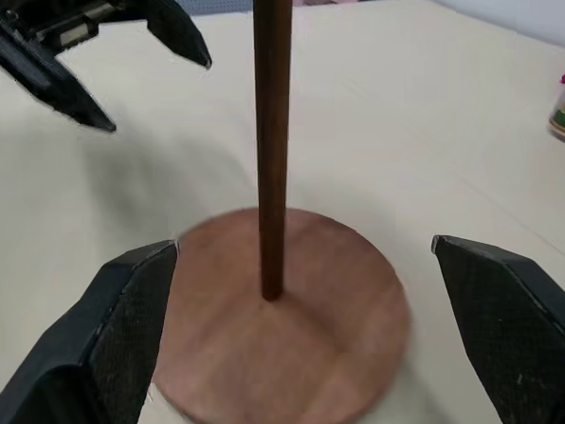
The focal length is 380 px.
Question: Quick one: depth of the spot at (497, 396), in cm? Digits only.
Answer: 7.5

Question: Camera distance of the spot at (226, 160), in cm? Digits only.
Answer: 29.7

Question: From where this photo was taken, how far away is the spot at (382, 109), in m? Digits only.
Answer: 0.381

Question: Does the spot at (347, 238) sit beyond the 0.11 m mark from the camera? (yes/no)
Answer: Yes.

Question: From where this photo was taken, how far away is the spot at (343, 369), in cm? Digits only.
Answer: 16.6

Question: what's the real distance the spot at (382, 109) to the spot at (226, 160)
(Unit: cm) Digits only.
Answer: 17.9

